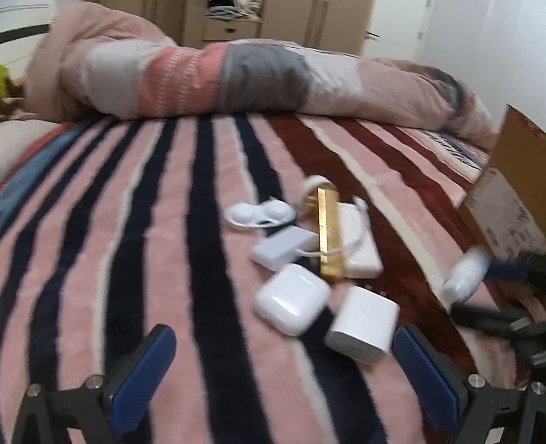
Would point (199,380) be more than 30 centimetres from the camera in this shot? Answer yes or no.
No.
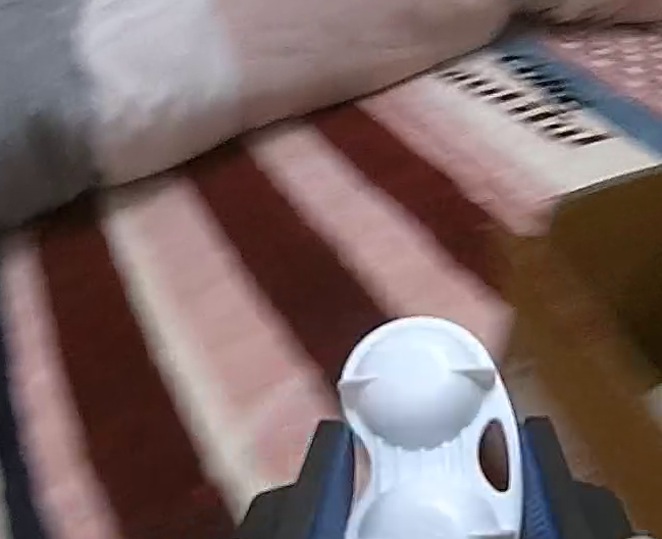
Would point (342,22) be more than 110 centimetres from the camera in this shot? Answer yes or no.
No.
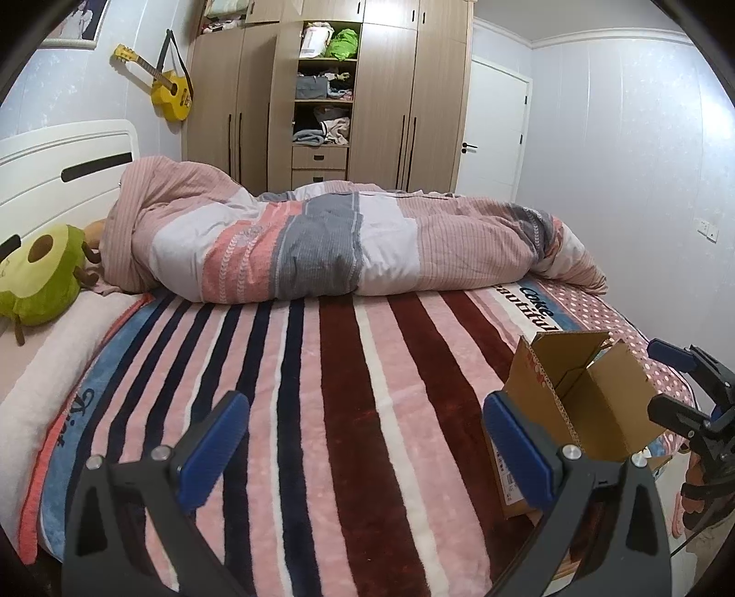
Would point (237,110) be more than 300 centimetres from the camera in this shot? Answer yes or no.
No.
